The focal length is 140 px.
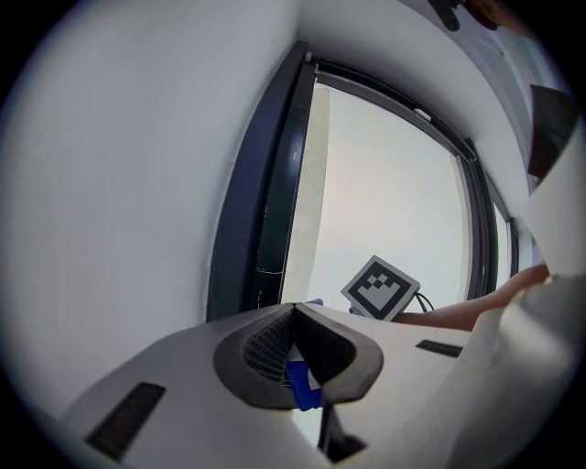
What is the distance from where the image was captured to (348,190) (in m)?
0.290

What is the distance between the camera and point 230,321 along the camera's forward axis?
0.235 feet

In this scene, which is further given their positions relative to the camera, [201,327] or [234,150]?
[234,150]

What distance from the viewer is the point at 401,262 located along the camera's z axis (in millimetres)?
288

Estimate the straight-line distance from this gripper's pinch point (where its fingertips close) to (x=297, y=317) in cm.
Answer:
1.8

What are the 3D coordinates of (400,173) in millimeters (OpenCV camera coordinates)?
(311, -178, 320)

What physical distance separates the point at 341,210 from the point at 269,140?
0.199 m

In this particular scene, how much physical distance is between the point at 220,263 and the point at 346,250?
237 millimetres

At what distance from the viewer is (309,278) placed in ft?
0.847

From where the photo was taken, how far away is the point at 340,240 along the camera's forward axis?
274 millimetres

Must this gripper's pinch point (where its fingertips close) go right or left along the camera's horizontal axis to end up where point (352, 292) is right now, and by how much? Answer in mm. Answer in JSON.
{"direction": "right", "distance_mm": 63}

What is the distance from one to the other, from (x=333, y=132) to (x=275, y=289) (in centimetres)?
38.6

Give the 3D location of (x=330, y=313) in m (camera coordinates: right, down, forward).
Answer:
(0.025, 0.054, 0.086)

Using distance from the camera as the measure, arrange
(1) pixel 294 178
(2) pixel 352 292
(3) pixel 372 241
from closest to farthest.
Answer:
(2) pixel 352 292 < (1) pixel 294 178 < (3) pixel 372 241

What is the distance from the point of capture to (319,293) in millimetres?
257

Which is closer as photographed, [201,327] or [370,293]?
[201,327]

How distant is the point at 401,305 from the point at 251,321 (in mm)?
142

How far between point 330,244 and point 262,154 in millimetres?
204

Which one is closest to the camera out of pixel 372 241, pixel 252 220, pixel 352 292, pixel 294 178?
pixel 252 220

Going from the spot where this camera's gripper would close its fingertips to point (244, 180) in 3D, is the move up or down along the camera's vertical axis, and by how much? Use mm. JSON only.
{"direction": "up", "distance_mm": 108}

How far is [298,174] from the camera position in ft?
0.596

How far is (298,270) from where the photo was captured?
0.257 metres

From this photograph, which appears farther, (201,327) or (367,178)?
(367,178)

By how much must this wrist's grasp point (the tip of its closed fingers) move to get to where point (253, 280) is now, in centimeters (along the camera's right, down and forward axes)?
(-5.4, -0.1, 4.1)

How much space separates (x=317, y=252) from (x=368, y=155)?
294 mm

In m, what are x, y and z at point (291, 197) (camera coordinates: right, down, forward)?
(-0.002, -0.049, 0.174)

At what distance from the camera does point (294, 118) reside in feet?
0.627
